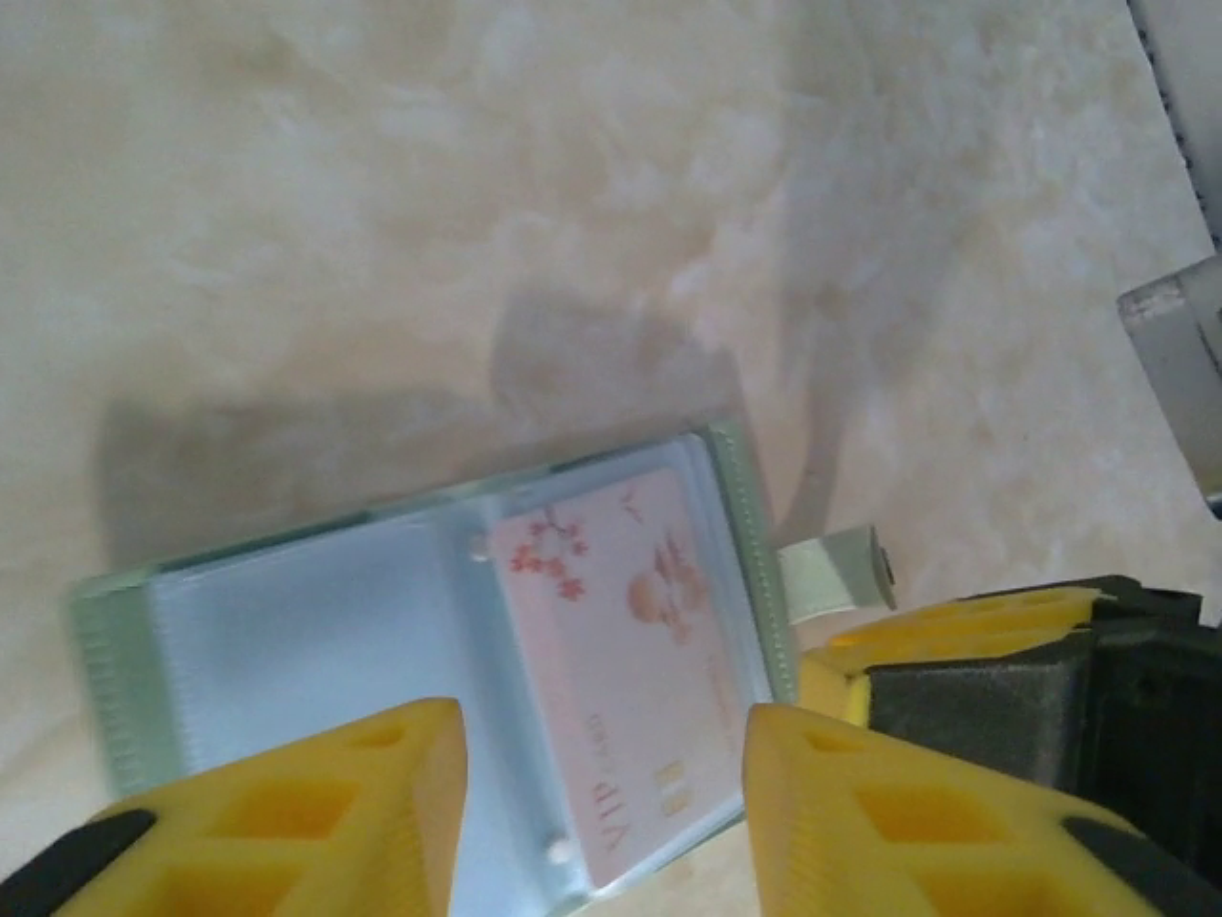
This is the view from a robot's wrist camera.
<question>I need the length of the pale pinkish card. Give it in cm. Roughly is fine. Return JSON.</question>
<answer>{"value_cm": 9}</answer>
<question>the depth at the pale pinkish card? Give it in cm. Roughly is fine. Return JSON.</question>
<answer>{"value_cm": 18}</answer>
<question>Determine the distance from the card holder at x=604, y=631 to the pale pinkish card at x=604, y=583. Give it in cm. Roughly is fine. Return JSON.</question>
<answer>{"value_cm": 1}</answer>
